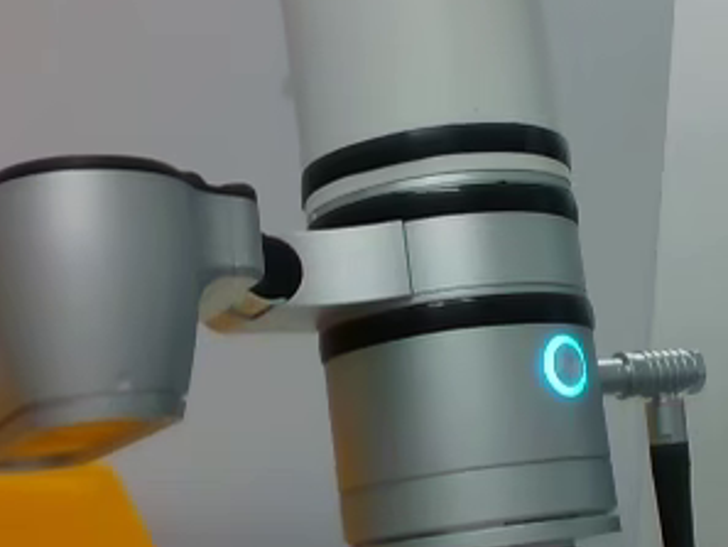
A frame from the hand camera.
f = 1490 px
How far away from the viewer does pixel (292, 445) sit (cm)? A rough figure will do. About 86 cm
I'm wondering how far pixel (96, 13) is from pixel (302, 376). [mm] About 230 mm
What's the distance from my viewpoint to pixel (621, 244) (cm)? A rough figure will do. About 84 cm
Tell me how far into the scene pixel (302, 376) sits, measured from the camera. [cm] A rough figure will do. About 85 cm
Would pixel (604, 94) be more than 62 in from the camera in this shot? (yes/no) No
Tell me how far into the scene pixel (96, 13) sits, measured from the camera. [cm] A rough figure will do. About 84 cm
